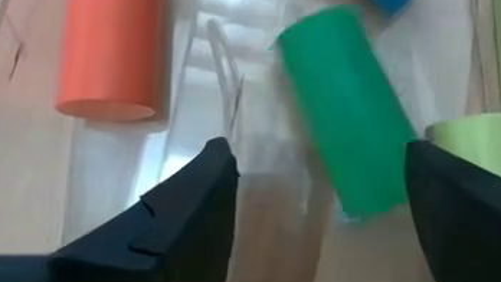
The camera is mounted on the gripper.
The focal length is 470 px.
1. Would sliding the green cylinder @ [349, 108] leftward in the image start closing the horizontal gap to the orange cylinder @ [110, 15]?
yes
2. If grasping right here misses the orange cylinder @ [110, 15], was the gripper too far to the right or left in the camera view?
right
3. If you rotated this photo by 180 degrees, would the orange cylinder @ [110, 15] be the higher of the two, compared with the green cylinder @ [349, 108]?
no
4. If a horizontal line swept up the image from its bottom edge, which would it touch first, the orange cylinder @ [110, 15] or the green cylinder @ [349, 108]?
the green cylinder
